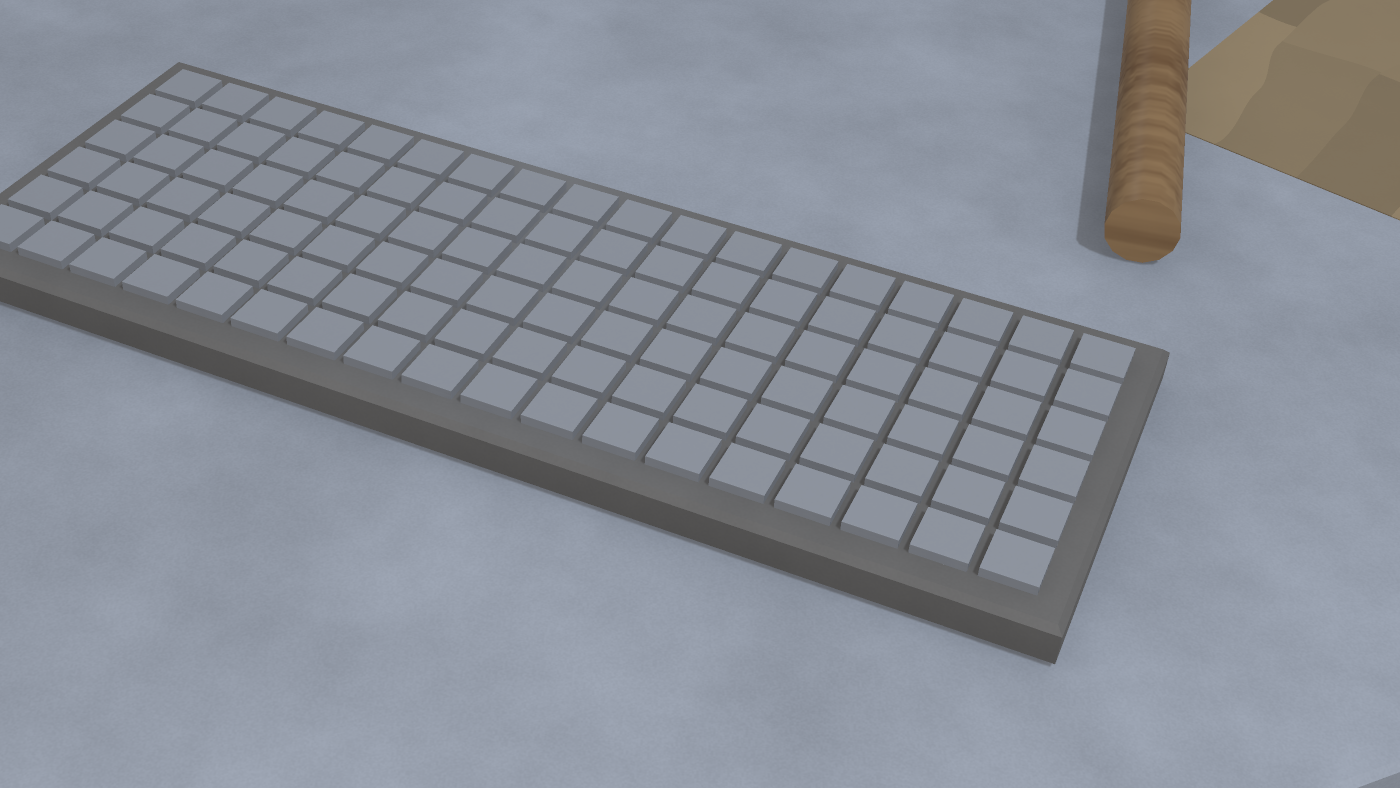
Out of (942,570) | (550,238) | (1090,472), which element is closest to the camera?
(942,570)

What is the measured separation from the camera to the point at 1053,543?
48.6 centimetres

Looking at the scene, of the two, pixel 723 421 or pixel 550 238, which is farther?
pixel 550 238

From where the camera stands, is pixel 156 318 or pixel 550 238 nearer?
pixel 156 318

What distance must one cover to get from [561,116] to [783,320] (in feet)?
0.51

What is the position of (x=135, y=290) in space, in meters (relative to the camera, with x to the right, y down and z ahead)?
(-0.168, -0.031, 0.547)

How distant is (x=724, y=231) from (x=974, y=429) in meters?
0.12

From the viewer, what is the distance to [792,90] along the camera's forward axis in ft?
2.26

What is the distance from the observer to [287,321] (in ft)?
1.76

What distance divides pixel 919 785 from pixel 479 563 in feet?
0.43

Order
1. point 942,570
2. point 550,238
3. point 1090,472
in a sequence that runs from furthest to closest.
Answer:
point 550,238, point 1090,472, point 942,570

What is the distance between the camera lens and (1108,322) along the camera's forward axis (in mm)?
589

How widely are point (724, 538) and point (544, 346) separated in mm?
85

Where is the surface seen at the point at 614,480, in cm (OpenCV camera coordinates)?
(-2.3, 2.3, 49.9)

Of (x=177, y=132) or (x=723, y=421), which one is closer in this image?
(x=723, y=421)

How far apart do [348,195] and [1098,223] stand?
25.3 cm

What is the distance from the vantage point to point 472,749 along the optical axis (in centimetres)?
44.2

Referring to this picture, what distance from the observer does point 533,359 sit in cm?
53.0

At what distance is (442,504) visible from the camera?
507mm

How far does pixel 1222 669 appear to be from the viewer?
1.563ft

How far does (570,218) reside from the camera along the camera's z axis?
0.59 m

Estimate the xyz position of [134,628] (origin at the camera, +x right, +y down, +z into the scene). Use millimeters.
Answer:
(-143, 59, 465)

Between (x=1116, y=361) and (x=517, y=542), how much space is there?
0.19 meters
